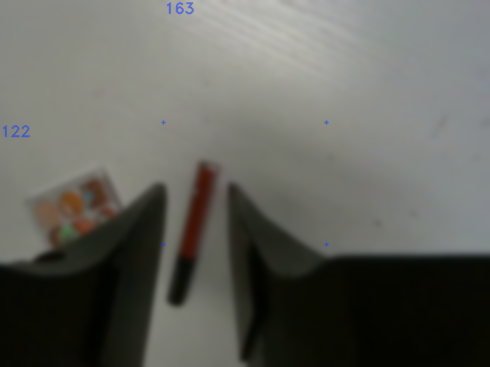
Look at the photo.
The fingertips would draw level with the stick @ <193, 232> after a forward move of 0.029 m.
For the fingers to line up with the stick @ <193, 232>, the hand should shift 0.006 m left.
